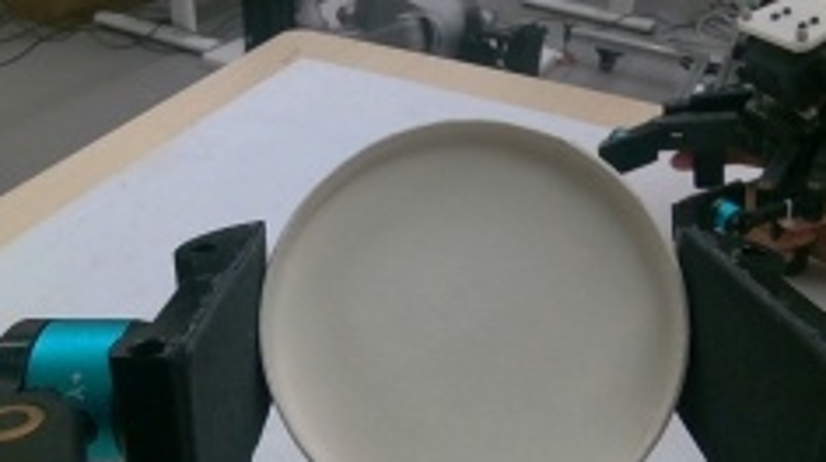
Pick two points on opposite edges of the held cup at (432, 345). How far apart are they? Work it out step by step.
Real size ≈ 4.8 cm
Endpoints: (277, 408), (670, 251)
Size in the image = √((670 - 277)² + (408 - 251)²) = 423 px
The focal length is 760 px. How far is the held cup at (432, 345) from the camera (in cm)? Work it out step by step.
Distance from the camera = focal length × real size / size in the image = 760 × 4.8 / 423 = 8.6 cm
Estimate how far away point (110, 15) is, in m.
2.378
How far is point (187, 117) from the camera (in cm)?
65.1
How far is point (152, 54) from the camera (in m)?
2.279
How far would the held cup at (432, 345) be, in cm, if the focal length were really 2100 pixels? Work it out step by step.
Distance from the camera = focal length × real size / size in the image = 2100 × 4.8 / 423 = 23.8 cm
